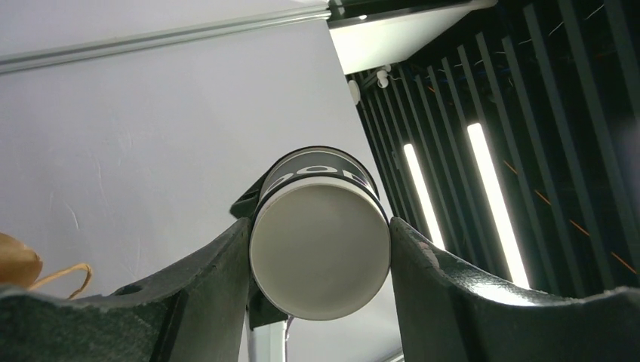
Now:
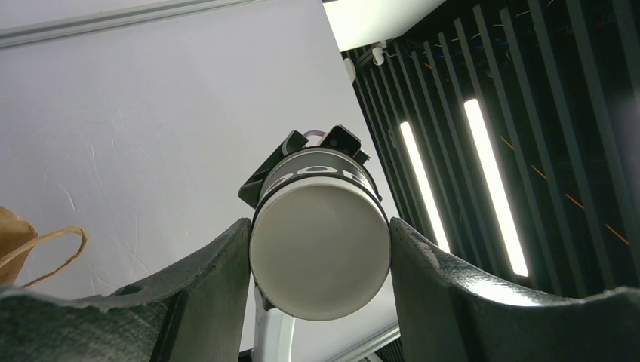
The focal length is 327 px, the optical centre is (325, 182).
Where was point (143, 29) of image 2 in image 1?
[154, 54]
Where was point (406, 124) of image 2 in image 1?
[409, 145]
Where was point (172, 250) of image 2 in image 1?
hidden
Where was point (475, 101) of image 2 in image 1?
[478, 124]
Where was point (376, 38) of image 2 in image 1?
[380, 61]
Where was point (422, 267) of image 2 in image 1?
on the gripper
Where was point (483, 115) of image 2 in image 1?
[486, 137]
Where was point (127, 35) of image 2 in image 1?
[139, 59]
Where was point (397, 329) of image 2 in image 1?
[398, 359]
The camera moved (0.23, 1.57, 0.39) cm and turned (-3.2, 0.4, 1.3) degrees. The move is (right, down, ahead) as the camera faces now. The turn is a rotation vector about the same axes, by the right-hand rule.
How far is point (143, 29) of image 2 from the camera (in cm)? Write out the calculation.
Same point in image 1: (154, 54)
Lens distortion: small
With the camera's turn undone = (154, 54) rotated by (3.2, -0.4, -1.3) degrees = (144, 36)
Shift in y = 36 - 29 = 7 px, too small to triangulate
Estimated depth ≈ 78.3 cm
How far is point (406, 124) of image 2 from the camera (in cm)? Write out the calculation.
Same point in image 1: (409, 145)
Lens distortion: small
With the camera's turn undone = (409, 145) rotated by (3.2, -0.4, -1.3) degrees = (406, 125)
Shift in y = 125 - 124 = 1 px, too small to triangulate
Estimated depth ≈ 374.8 cm
